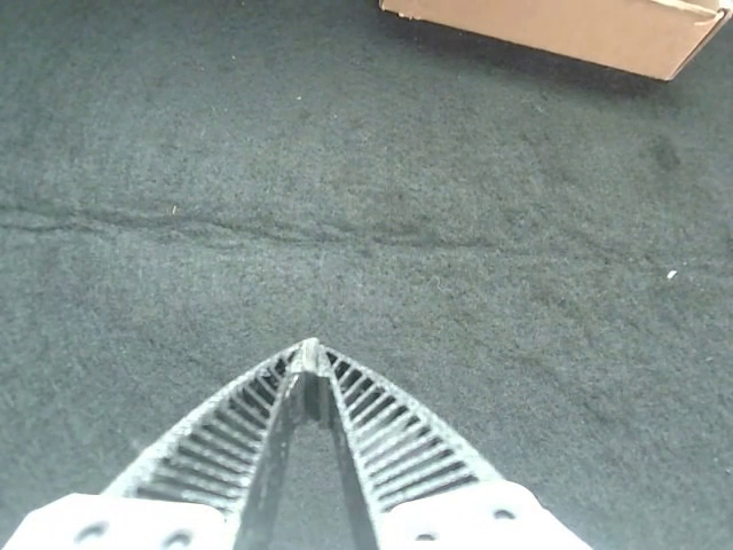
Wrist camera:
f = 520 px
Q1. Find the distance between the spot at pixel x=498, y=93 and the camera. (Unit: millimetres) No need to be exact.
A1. 320

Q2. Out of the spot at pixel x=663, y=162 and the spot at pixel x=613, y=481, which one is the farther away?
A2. spot at pixel x=663, y=162

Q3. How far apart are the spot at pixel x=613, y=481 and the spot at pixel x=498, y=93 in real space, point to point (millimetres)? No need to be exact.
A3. 225

